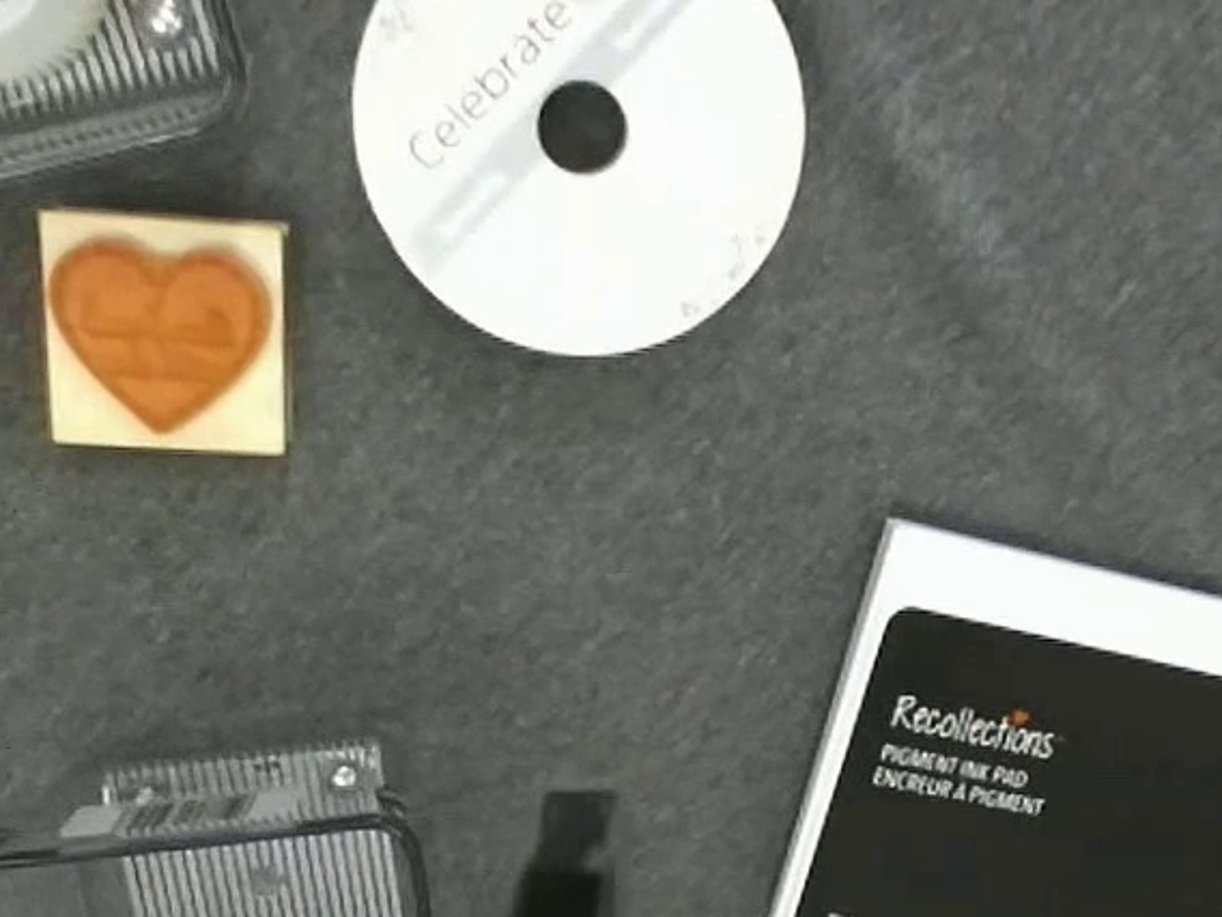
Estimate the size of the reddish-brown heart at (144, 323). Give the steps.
Real size ≈ 4.0 cm
Opposite edges: (93, 375), (218, 250)
Size in the image = √((218 − 93)² + (375 − 250)²) = 177 px
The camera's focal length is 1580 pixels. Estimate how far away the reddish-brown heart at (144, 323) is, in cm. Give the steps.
Distance = focal length × real size ÷ size in the image = 1580 × 4.0 ÷ 177 = 35.7 cm
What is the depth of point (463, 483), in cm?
39.5
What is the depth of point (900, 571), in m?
0.411
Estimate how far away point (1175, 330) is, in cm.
40.6
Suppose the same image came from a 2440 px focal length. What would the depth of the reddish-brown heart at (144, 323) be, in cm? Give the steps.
Distance = focal length × real size ÷ size in the image = 2440 × 4.0 ÷ 177 = 55.1 cm
